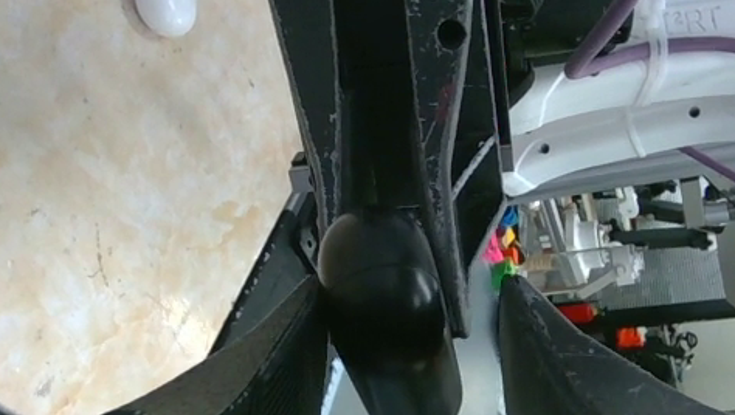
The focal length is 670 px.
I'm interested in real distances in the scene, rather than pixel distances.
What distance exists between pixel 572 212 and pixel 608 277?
17.95 inches

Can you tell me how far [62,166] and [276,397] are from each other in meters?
0.290

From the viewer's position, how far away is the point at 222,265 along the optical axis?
0.435m

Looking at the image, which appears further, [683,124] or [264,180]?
[264,180]

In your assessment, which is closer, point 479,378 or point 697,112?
point 697,112

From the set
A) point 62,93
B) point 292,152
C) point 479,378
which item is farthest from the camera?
point 479,378

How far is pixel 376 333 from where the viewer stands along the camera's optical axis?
13.1 cm

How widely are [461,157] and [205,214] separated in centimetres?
26.8

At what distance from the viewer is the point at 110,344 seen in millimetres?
346

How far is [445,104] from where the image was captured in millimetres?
174

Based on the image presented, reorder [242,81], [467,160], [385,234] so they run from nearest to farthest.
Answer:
[385,234], [467,160], [242,81]

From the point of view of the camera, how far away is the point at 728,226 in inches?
44.39

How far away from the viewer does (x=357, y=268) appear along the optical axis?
5.10 inches

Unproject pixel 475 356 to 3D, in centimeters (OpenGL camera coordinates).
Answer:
(14.0, -19.3, -85.9)

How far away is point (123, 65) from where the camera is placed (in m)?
0.384

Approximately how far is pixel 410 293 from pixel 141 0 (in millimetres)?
327

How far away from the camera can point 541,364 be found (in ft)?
0.308

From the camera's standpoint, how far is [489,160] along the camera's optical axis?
210 mm

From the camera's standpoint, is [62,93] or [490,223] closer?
[490,223]

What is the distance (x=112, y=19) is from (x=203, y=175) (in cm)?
10.7

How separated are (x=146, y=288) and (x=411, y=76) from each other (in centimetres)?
23.8

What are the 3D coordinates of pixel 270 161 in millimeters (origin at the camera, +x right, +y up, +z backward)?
(-71, 34, -505)

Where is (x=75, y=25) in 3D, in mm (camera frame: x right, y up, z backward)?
(-150, 94, -356)
